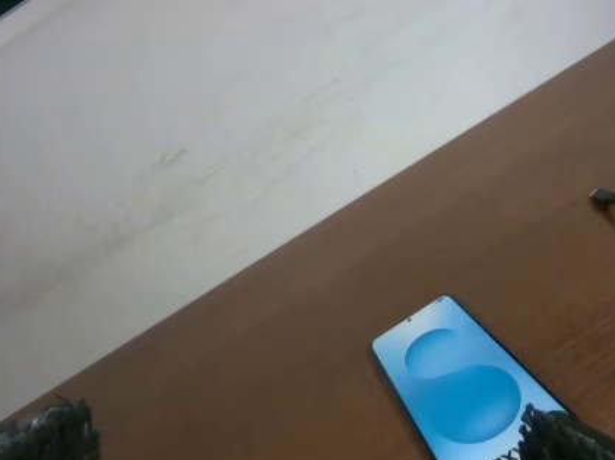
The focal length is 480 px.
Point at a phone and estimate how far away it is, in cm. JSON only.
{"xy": [462, 381], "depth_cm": 30.1}
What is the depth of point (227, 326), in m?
0.547
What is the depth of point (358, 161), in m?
0.623
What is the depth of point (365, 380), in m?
0.360
